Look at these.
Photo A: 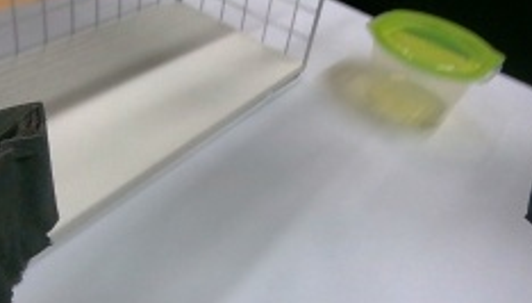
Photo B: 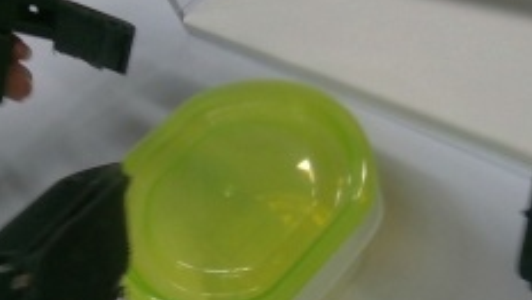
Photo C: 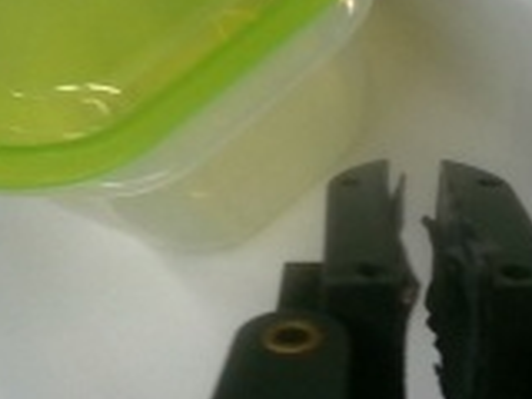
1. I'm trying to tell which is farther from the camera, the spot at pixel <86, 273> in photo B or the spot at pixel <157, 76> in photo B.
spot at pixel <157, 76> in photo B
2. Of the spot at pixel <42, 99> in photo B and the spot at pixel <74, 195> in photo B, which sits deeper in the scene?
spot at pixel <42, 99> in photo B
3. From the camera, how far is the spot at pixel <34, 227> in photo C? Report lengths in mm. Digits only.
191
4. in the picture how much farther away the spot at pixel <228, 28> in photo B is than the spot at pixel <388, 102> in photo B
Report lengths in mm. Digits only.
87
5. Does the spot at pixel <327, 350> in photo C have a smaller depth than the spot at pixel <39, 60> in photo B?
Yep.
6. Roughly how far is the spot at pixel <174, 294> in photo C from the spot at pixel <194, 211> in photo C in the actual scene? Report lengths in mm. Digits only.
19
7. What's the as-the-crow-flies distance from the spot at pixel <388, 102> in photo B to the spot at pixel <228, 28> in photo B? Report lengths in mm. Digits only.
135
